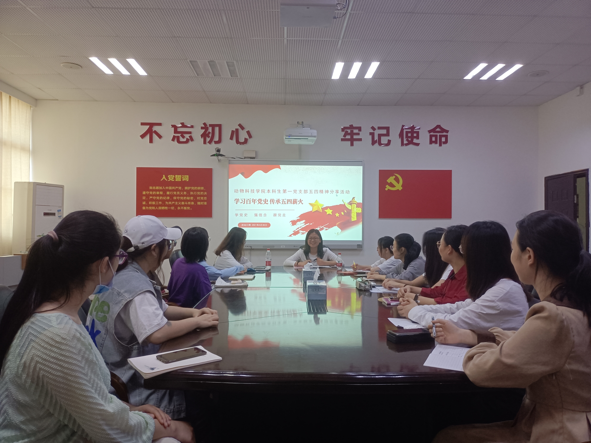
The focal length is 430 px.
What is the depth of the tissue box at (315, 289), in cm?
290.8
